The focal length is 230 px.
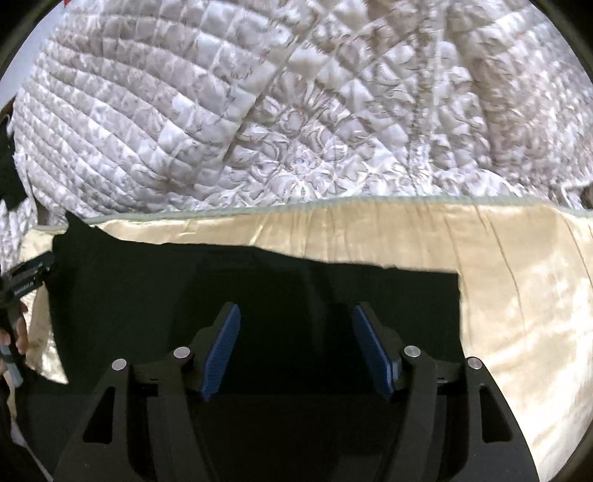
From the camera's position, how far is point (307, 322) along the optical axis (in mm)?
138

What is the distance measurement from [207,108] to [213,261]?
0.145 m

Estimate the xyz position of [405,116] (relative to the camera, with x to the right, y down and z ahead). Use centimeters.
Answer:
(11.6, -13.8, 19.0)

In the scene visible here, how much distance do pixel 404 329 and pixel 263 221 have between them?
150 millimetres

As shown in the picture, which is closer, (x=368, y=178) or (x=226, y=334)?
(x=226, y=334)

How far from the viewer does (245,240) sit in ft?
0.651

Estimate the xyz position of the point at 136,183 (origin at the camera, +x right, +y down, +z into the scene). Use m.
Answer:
(-0.215, -0.088, 0.247)

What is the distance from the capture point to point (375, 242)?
173 mm

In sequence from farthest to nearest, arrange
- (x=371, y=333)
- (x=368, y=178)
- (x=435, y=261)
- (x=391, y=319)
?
(x=368, y=178)
(x=435, y=261)
(x=391, y=319)
(x=371, y=333)

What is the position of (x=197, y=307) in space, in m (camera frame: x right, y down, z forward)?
(-0.073, 0.045, 0.155)

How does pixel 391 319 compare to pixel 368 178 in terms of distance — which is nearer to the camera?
pixel 391 319

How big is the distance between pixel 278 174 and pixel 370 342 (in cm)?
21.7

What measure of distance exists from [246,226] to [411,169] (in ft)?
0.670

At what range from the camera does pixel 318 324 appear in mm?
136

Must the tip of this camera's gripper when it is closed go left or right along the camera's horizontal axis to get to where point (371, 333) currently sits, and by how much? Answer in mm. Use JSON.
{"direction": "right", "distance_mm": 31}

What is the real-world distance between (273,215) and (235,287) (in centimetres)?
8.1

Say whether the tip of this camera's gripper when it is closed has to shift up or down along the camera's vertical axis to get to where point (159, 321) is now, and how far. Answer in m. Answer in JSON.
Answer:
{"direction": "down", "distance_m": 0.022}

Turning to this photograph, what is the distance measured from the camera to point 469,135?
0.185 m

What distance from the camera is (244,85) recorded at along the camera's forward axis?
15.7cm

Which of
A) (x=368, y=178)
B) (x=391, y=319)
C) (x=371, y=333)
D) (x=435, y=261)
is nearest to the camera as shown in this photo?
(x=371, y=333)

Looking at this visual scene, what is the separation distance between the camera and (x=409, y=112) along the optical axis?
0.604 feet

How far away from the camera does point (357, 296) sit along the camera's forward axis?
14.2 centimetres

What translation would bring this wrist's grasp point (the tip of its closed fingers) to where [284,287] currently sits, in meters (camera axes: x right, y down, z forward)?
(-0.009, -0.009, 0.026)

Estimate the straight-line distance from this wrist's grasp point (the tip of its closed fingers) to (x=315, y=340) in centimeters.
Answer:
2.2

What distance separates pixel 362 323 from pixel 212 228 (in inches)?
6.79

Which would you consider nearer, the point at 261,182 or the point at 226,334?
the point at 226,334

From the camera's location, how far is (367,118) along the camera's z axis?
0.203m
